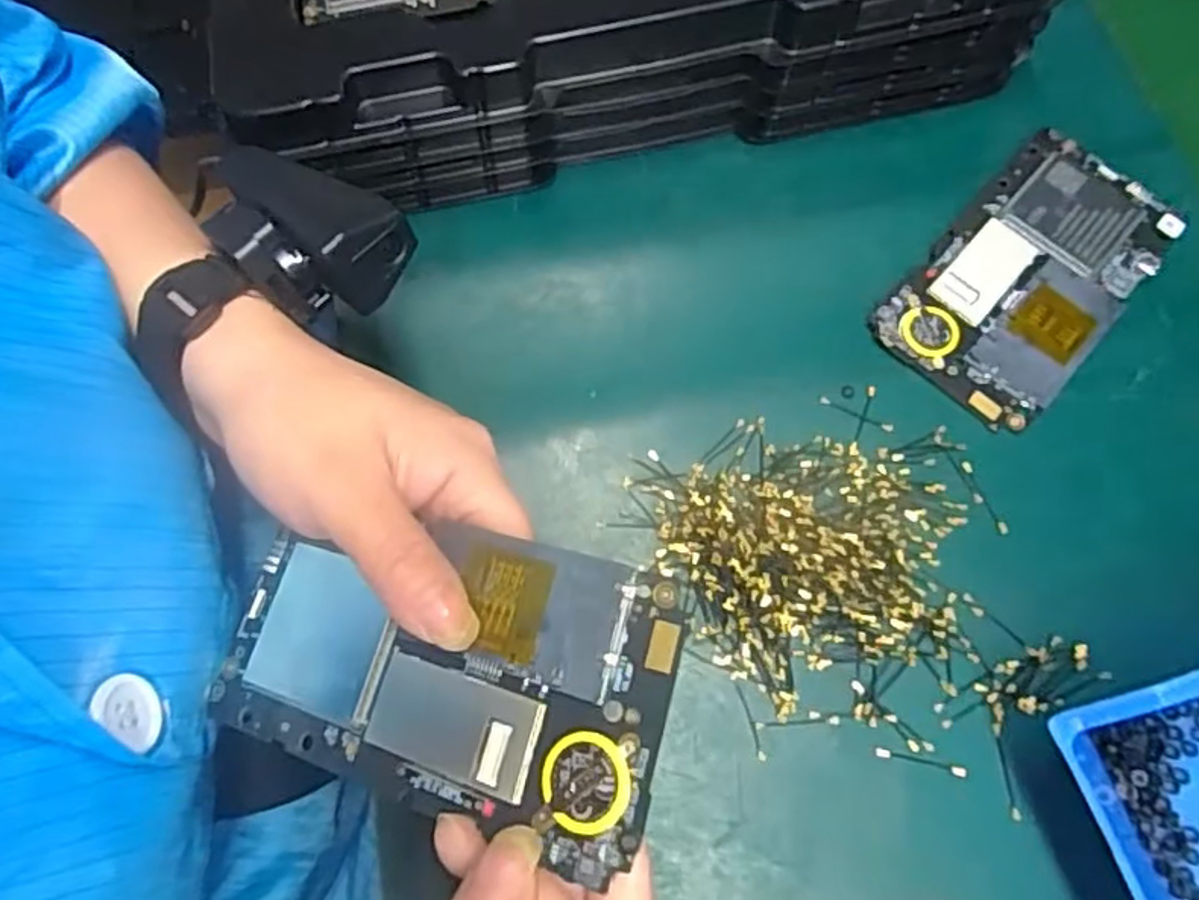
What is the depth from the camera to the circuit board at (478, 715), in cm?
21.5
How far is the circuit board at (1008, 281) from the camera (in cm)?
33.0
